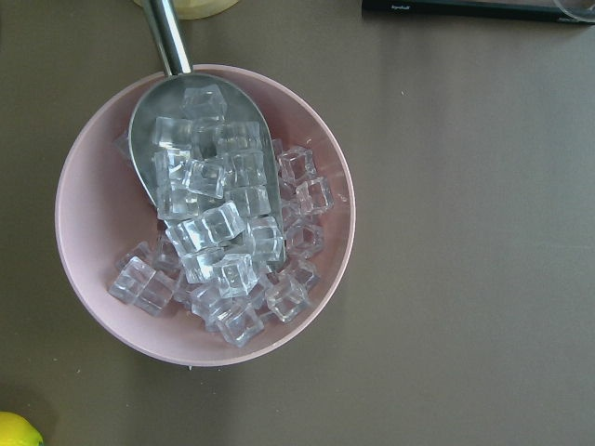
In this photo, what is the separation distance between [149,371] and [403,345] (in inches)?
8.75

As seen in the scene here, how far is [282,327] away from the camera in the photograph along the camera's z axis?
29.6cm

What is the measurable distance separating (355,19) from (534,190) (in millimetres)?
219

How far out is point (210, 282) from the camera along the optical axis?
292mm

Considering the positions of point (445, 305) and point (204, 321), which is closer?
point (204, 321)

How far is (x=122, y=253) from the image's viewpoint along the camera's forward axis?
0.34m

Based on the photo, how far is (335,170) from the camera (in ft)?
0.98

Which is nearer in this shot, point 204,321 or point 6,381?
point 204,321

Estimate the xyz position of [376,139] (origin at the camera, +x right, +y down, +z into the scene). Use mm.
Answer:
(69, -72, 380)

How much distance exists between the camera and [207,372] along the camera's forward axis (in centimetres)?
37.5

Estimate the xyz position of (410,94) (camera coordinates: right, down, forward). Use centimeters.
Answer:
(9.9, -11.3, 38.1)

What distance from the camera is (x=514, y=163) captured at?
1.235ft

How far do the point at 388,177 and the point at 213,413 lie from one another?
25.7cm

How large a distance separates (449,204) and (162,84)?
253 millimetres

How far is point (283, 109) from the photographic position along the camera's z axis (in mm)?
305

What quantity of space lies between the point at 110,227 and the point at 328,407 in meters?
0.23

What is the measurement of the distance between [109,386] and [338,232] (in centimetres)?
24.7

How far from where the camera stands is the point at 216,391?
1.226ft

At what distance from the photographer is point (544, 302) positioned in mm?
371

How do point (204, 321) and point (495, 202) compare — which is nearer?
point (204, 321)

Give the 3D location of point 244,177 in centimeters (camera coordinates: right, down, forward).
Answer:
(-3.7, -3.0, 29.3)
